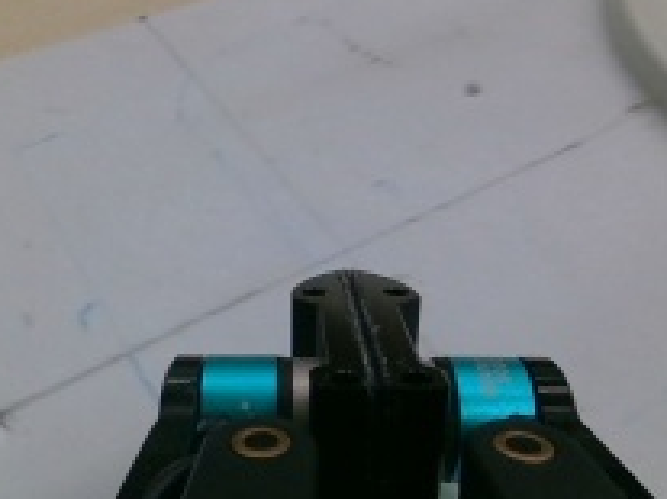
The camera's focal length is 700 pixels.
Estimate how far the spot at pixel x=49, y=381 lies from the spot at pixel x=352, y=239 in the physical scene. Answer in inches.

4 inches

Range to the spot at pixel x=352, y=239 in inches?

8 inches

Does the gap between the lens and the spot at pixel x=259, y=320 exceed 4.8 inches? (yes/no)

yes

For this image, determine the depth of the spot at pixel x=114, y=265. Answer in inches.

7 inches

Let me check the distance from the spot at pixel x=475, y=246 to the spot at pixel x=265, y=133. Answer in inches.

3 inches

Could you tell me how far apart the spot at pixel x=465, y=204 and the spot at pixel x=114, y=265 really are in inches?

4 inches

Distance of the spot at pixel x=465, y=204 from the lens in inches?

8 inches

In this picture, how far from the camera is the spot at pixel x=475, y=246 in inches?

8 inches

